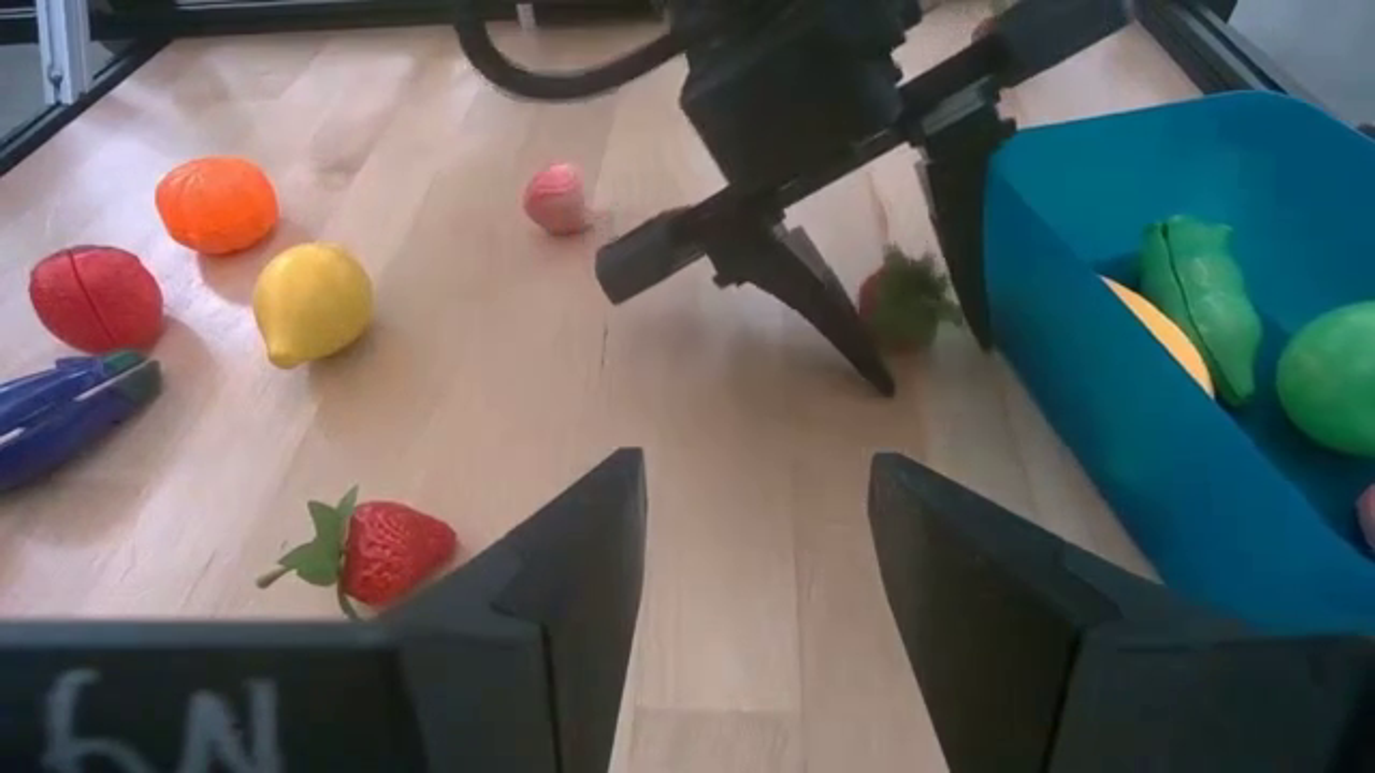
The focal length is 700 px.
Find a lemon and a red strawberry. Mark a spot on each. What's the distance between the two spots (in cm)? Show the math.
Lemon: at (312, 290), depth ≈ 27.8 cm
Red strawberry: at (905, 290), depth ≈ 27.1 cm
Gap across the image ≈ 23.4 cm
Depth gap = 27.8 - 27.1 = 0.7 cm
Straight-line distance = √(gap across the image² + depth gap²) = √(23.4² + 0.7²) = 23.4 cm
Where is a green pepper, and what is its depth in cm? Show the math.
Position in the image: (1191, 271)
Edges: (1172, 217), (1235, 407)
Apparent span = √((1235 - 1172)² + (407 - 217)²) = 200 px
Actual span ≈ 7.5 cm
Depth = focal length · actual span / apparent span = 700 · 7.5 / 200 = 26.2 cm
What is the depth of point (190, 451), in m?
0.271
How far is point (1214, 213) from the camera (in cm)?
28.2
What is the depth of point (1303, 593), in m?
0.164
